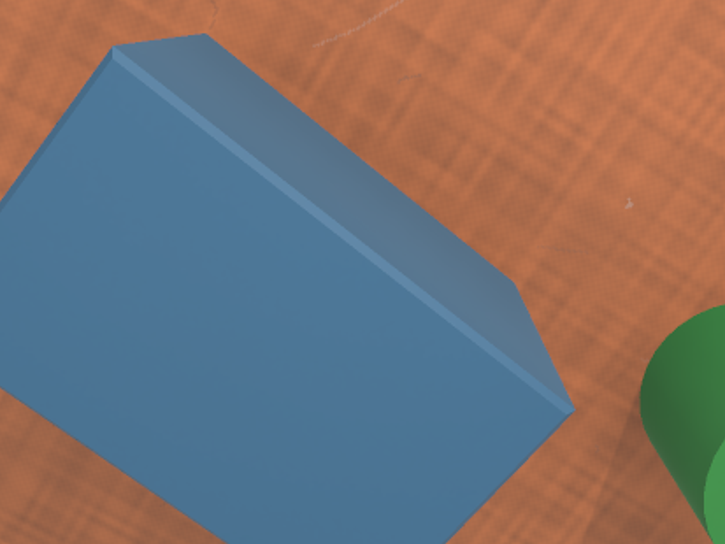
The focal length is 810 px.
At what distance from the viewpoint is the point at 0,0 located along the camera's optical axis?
0.406ft

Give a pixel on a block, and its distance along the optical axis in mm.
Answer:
(253, 325), 90 mm

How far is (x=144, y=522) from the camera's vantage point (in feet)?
0.50

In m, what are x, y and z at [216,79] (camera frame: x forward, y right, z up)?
(0.102, -0.018, 0.024)

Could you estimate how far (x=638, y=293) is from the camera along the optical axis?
0.14 m

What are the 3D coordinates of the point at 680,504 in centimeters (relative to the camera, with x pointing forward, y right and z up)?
(14.8, 5.7, -4.2)

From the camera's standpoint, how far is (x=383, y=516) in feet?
0.32

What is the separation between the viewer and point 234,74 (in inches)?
4.44

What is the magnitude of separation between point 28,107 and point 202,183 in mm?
60

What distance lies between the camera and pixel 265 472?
95 mm

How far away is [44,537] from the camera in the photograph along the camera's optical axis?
0.504 feet

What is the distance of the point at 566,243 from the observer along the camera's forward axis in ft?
0.44
